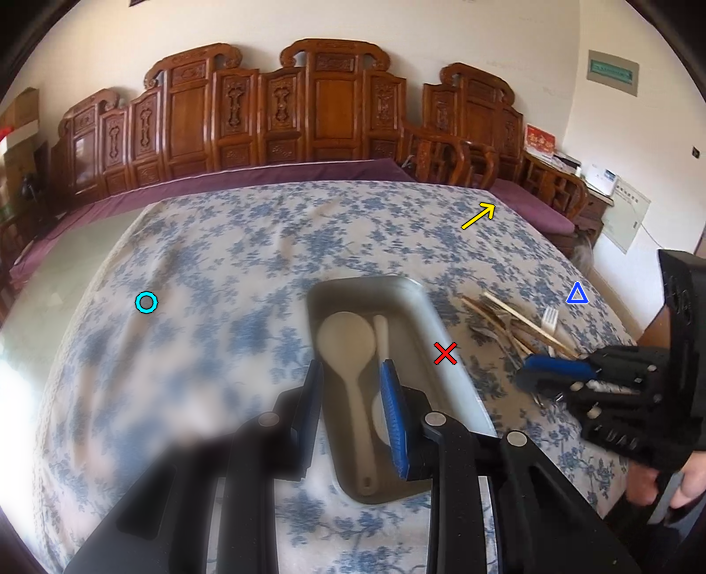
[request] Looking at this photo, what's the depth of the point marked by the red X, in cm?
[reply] 23.5cm
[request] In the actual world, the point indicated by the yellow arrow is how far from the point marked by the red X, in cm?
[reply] 59.0cm
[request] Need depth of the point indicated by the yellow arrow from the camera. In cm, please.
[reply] 64.2cm
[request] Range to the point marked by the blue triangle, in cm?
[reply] 40.1cm
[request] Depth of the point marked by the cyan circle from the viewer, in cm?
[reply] 29.4cm
